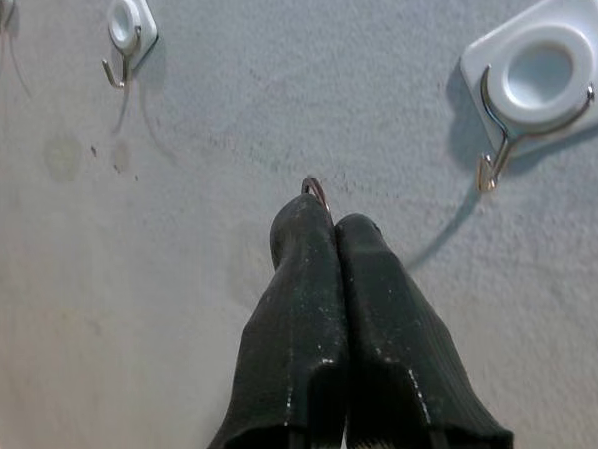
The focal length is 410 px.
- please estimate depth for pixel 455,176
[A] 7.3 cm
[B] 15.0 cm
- B
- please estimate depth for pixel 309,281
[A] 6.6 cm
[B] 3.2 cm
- A
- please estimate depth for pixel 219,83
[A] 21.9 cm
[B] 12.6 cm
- A
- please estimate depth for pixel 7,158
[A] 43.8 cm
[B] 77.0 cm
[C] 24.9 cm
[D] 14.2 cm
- A
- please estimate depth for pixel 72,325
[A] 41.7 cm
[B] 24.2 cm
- A
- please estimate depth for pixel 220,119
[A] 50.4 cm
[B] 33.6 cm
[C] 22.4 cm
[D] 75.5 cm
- C
